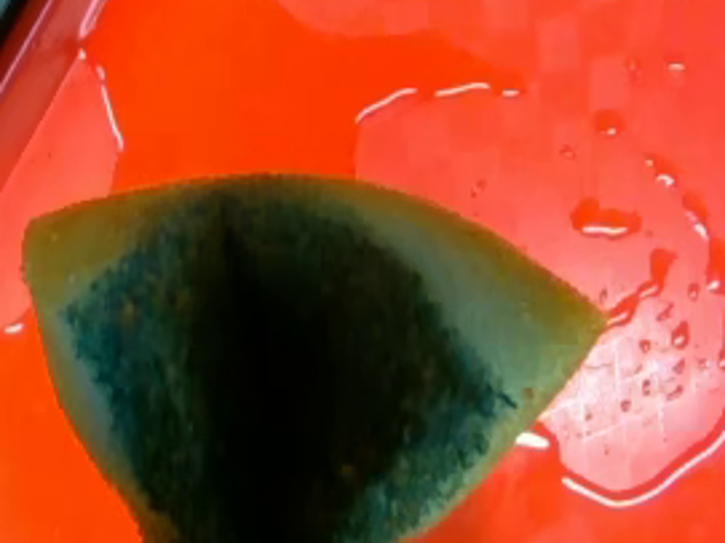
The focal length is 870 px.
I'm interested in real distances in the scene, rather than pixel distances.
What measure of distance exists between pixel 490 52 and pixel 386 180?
37 mm

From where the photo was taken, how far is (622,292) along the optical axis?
23.3 cm

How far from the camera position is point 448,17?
0.627 ft

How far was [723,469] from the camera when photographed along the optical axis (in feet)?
0.877

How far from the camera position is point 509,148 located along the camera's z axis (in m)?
0.207

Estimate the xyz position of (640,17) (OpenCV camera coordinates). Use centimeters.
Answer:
(6.6, -6.1, 21.2)

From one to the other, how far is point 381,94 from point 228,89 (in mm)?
34

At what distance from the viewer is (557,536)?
0.815ft

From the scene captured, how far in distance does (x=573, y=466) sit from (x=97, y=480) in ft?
0.417

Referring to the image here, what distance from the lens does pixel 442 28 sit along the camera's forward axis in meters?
0.191

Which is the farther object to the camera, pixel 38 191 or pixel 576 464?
pixel 576 464

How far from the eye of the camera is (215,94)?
0.574 ft

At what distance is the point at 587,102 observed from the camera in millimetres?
212

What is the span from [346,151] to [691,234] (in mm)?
103

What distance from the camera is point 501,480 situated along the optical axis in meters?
0.234

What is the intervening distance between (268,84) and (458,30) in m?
0.045

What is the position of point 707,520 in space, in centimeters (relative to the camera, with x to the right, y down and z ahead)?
(10.1, 7.3, 27.1)

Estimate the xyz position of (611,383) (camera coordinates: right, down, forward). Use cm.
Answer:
(6.6, 3.0, 24.0)

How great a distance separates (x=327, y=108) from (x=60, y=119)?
0.184 feet
